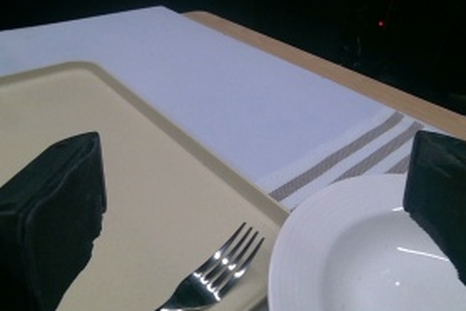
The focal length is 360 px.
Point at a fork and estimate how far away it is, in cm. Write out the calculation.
Position in the image: (206, 286)
Edge pixels: (189, 274), (214, 301)
Size in the image = √((214 − 189)² + (301 − 274)²) = 37 px
True size ≈ 2.2 cm
Depth = focal length × true size ÷ size in the image = 360 × 2.2 ÷ 37 = 21.4 cm
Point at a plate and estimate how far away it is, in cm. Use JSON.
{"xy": [363, 273], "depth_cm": 22.5}
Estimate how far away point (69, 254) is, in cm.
7.2
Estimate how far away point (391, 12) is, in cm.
177.6
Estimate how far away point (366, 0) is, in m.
1.717
